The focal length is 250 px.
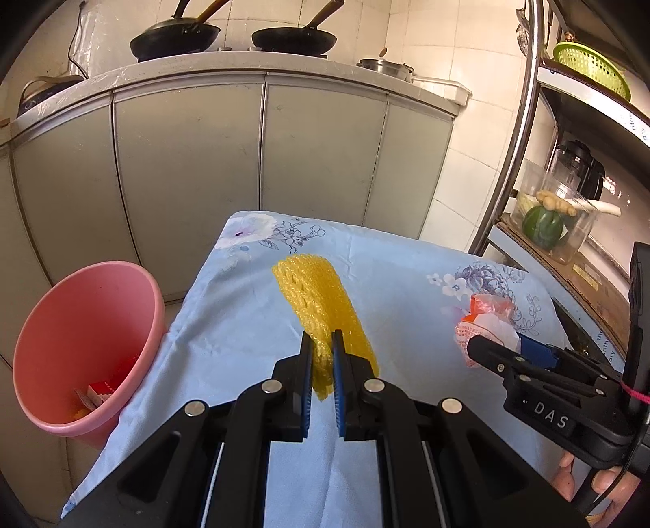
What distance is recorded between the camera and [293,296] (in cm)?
12.5

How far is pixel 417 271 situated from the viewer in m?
0.32

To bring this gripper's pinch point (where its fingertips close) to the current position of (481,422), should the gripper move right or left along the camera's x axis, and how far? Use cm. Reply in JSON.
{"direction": "right", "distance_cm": 4.8}

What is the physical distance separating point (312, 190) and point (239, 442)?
78.0 cm

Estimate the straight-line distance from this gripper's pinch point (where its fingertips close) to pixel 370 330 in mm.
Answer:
115

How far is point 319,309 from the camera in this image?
0.397 ft

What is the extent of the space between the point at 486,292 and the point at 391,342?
190 millimetres

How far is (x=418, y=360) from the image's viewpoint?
21.2cm

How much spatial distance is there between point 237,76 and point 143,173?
343mm

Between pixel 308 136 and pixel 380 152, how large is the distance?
27.9cm

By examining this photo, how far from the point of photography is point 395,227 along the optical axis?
106.3 cm

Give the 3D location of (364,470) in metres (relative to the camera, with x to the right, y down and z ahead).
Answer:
(0.028, 0.135, 0.133)

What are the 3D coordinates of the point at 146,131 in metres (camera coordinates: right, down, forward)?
(-0.433, -0.352, 0.422)

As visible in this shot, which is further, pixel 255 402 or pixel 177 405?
pixel 177 405

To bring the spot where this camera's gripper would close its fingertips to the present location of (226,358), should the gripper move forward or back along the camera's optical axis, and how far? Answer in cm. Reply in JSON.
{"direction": "forward", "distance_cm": 5.7}

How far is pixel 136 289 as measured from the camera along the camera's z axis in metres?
0.24

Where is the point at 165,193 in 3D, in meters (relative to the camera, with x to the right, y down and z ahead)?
(-0.425, -0.218, 0.550)

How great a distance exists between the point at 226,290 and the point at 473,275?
1.077 ft

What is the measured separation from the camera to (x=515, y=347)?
0.14 meters

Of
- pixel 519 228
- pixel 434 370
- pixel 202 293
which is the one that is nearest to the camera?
pixel 434 370

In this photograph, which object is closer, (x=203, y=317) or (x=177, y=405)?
(x=177, y=405)

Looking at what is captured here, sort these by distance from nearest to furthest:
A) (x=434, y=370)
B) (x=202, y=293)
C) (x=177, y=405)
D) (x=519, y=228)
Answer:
(x=177, y=405), (x=434, y=370), (x=202, y=293), (x=519, y=228)

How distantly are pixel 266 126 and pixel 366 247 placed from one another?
1.581 feet

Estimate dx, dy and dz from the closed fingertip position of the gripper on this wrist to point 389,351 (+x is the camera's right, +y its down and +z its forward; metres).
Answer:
(0.061, 0.036, 0.086)

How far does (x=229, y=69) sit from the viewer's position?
422 mm

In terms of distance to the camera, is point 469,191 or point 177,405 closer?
point 177,405

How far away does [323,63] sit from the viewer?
0.49 m
